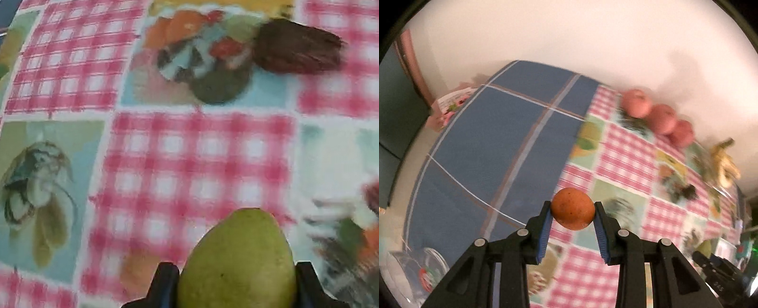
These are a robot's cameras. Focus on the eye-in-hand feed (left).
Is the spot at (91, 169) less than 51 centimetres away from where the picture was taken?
yep
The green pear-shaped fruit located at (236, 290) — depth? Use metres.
~0.094 metres
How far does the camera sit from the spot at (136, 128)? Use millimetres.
~235 millimetres
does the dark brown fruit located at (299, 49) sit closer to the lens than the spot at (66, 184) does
yep
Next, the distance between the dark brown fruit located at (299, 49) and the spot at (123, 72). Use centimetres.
~12.9 centimetres
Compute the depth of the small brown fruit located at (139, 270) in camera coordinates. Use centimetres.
~20.3 centimetres
